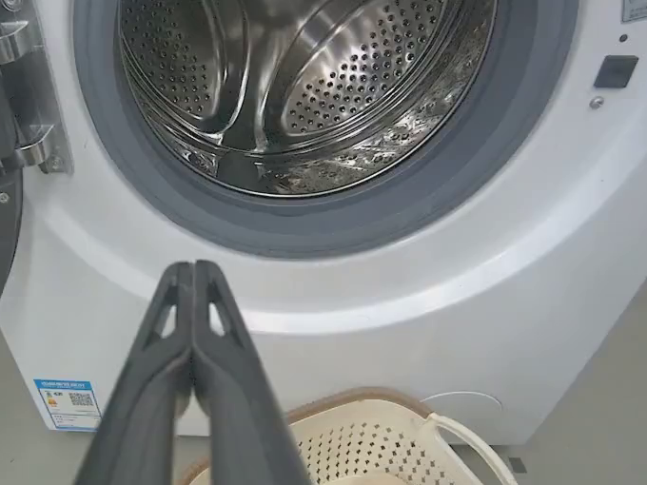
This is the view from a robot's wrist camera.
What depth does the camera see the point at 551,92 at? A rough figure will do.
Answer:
Roughly 0.37 m
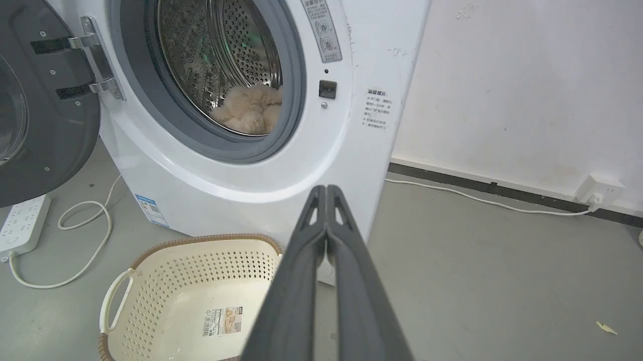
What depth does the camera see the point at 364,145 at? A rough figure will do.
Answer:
Roughly 0.33 m
